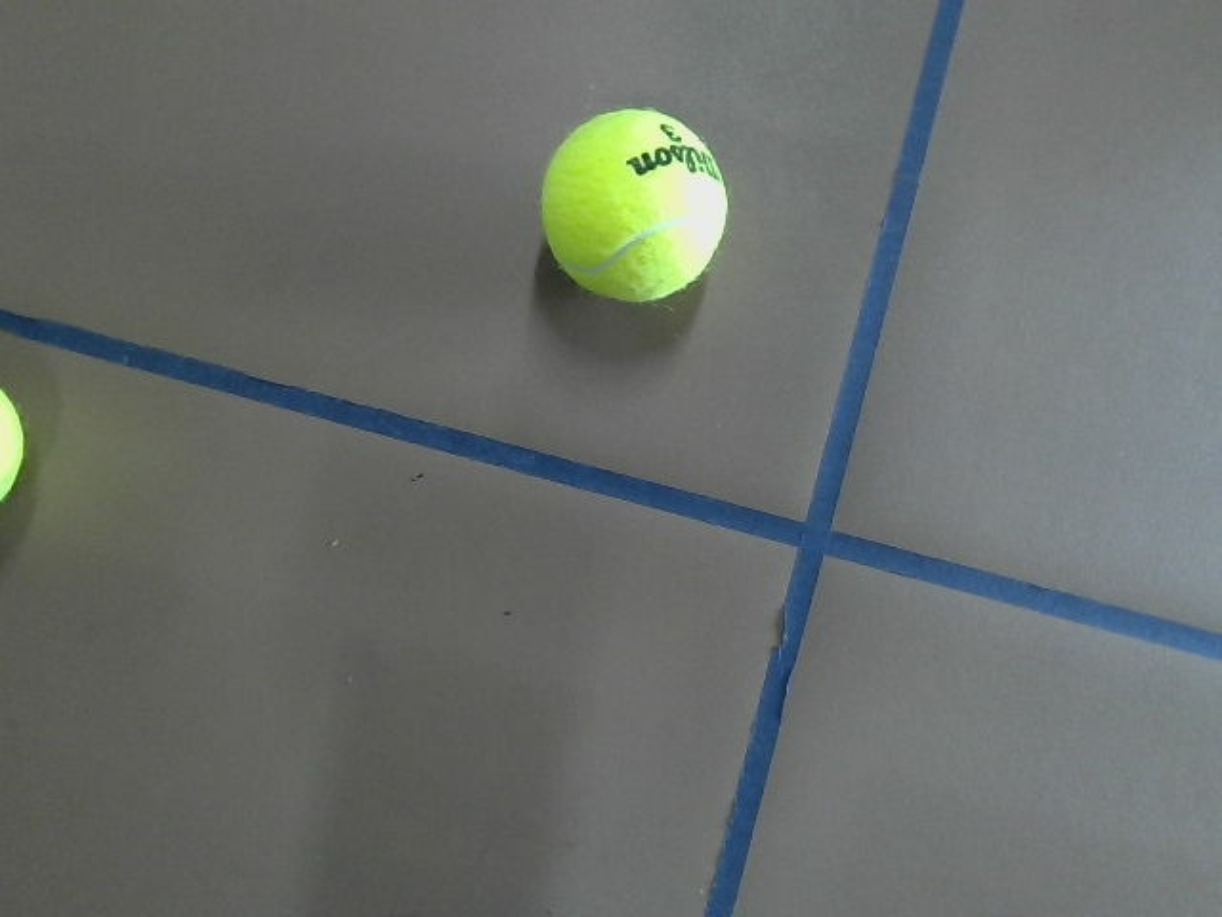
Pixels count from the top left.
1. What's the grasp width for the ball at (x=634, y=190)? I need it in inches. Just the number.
2.6
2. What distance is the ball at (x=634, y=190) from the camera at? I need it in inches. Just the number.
11.7
